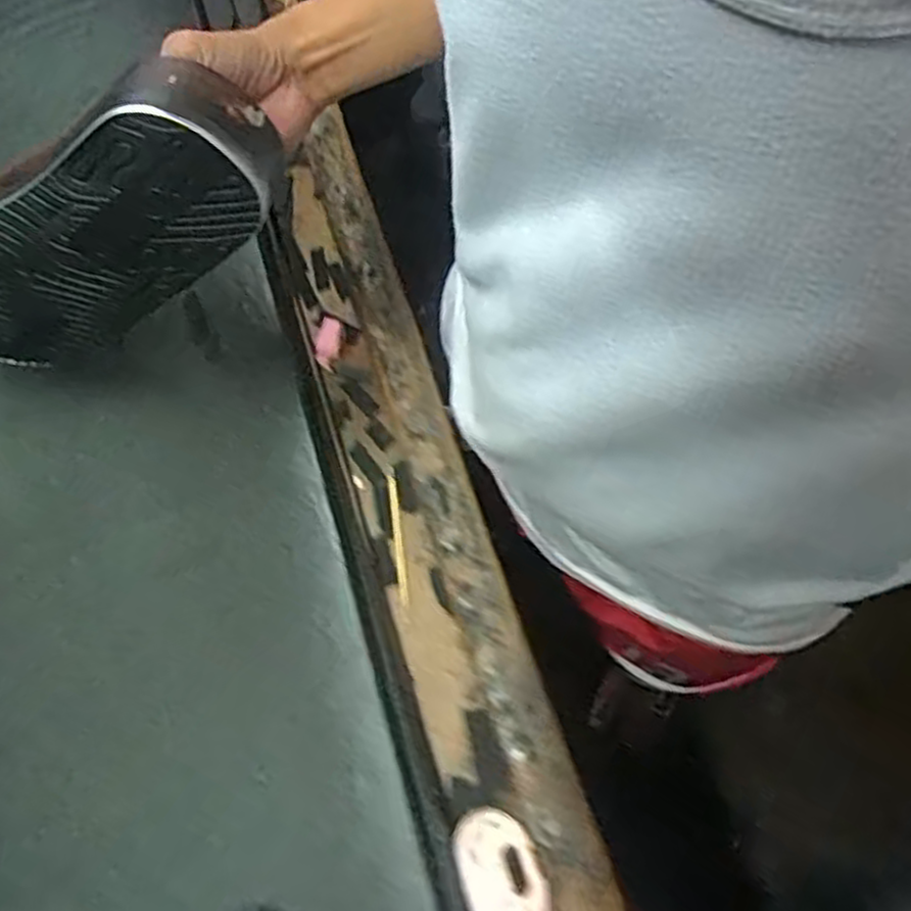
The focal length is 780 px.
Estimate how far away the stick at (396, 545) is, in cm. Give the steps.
Edges: (394, 468), (401, 606)
True span: about 9.4 cm
Span in pixels = sqrt((401 - 394)^2 + (606 - 468)^2) = 138 px
Depth = focal length * true span / span in pixels = 780 * 9.4 / 138 = 53.1 cm
